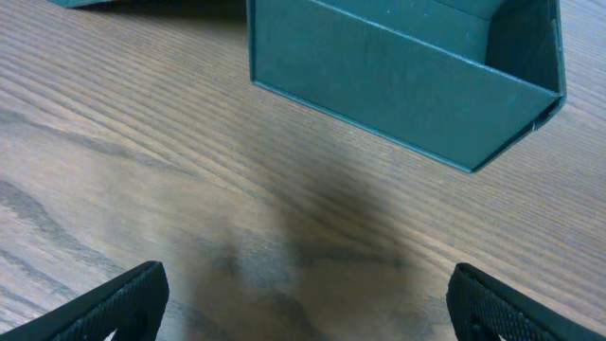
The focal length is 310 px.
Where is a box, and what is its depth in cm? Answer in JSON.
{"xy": [434, 71], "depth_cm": 17.0}
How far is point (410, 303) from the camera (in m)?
0.177
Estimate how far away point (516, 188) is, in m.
0.226
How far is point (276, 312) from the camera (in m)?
0.165
